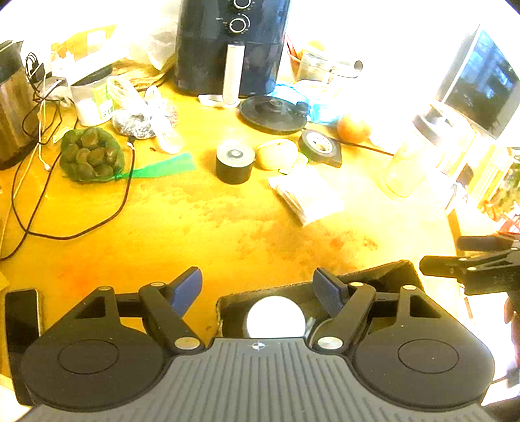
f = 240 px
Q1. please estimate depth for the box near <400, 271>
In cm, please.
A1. 23.1 cm

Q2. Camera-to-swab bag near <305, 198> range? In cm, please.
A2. 32.3 cm

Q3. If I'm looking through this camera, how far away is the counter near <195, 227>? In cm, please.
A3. 28.8 cm

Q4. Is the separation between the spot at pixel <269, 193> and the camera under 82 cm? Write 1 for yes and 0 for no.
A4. 1

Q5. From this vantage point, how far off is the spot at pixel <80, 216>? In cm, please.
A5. 26.1 cm

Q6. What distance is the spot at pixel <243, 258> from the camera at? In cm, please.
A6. 27.5 cm

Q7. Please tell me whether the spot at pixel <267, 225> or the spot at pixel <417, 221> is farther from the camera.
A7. The spot at pixel <417, 221>

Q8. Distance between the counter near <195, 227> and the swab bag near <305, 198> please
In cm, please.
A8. 15.1 cm

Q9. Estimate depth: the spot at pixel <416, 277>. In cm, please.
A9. 21.2 cm

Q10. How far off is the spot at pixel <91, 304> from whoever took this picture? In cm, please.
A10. 7.0 cm

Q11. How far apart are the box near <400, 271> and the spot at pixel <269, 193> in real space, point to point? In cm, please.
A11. 20.6 cm

